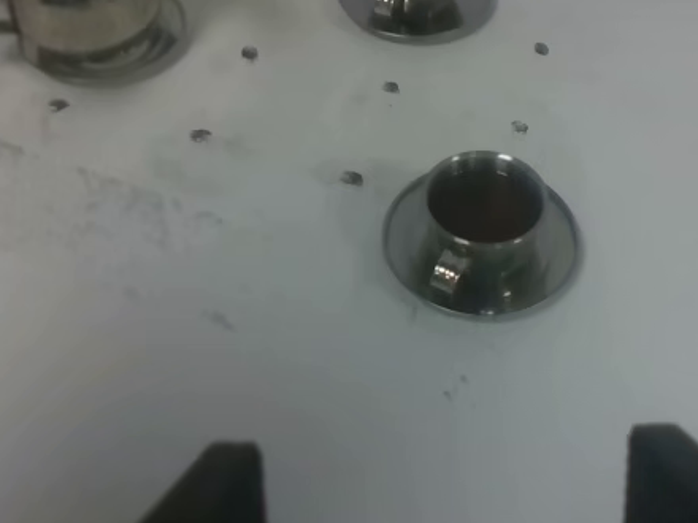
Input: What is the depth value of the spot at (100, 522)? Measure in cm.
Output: ~38.3 centimetres
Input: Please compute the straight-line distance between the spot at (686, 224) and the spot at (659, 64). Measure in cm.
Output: ~12.4 centimetres
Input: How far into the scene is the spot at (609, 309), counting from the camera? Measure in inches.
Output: ~17.2 inches
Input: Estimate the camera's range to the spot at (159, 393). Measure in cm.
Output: ~41.9 centimetres
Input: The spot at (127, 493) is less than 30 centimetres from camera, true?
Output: no
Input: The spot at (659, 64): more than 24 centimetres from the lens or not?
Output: yes
